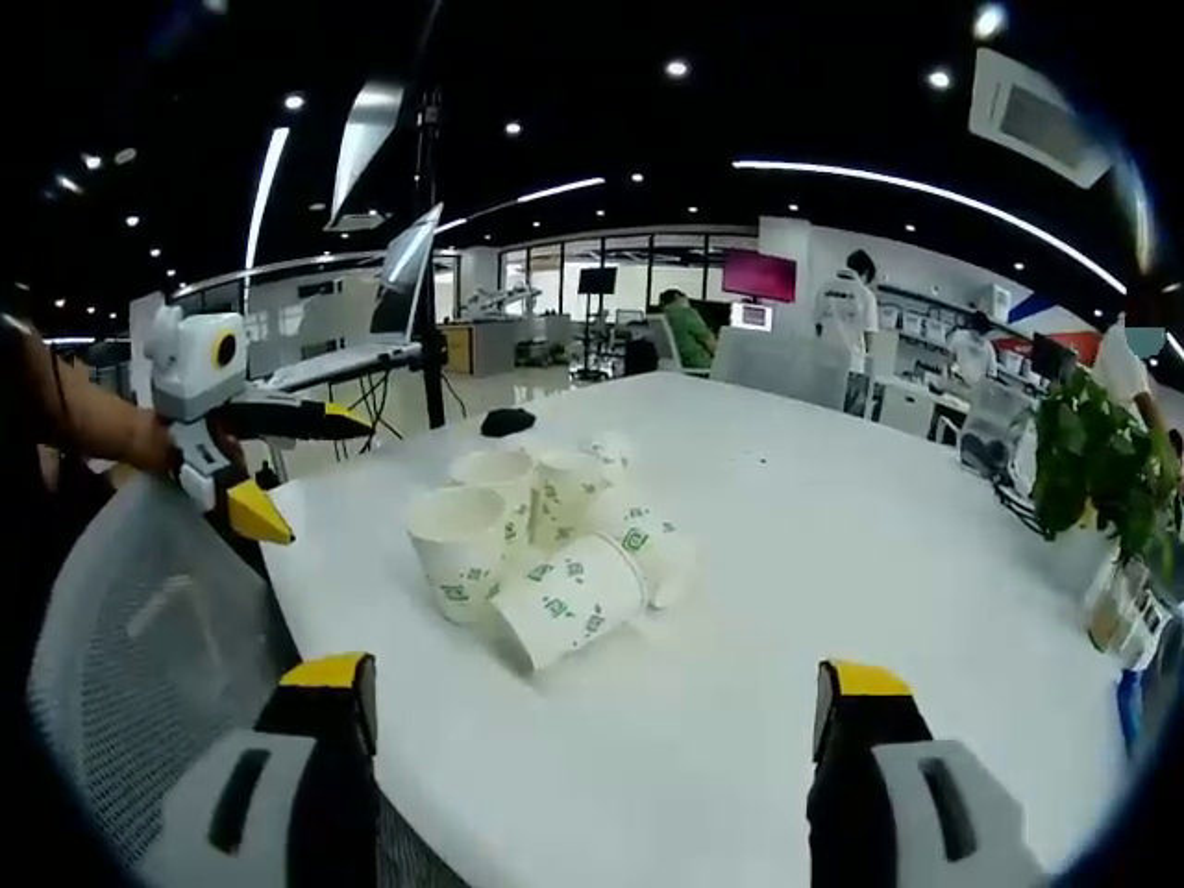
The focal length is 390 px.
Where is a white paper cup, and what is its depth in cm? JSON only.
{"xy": [622, 513], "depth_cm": 30.2}
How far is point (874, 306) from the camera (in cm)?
170.0
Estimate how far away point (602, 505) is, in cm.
30.7
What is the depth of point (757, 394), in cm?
105.1
